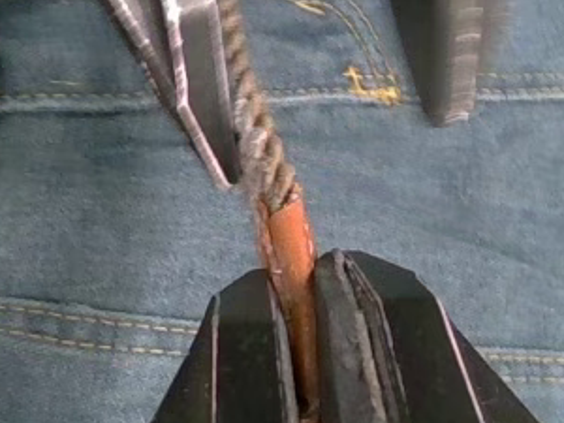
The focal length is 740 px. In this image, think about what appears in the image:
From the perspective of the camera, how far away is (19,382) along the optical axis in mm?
180

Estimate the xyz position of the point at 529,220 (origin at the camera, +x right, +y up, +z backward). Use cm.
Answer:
(8.4, -0.3, -25.3)

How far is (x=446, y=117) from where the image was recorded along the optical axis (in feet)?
0.40

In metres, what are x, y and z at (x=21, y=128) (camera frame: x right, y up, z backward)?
(-0.069, 0.022, -0.196)

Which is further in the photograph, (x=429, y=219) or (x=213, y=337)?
(x=429, y=219)

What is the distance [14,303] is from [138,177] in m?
0.05

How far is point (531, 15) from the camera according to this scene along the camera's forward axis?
0.28 metres

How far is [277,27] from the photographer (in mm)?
235

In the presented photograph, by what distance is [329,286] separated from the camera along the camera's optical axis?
8.6 centimetres

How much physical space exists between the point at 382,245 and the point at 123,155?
0.08 m

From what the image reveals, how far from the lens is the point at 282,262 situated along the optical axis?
0.09 m

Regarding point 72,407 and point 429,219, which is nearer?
point 72,407

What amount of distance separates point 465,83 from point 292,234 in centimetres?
4.2

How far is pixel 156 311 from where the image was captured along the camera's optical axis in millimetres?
200

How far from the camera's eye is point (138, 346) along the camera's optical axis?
0.20m

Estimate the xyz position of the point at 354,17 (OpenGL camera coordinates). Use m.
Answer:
(0.024, 0.064, -0.247)

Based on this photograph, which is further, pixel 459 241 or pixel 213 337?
pixel 459 241

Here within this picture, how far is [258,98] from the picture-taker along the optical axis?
0.10 m

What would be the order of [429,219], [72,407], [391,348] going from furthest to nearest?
[429,219]
[72,407]
[391,348]

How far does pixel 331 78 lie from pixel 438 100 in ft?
0.39

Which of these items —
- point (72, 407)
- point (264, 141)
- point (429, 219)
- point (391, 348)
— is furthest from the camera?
point (429, 219)

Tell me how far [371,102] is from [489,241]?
0.06 meters
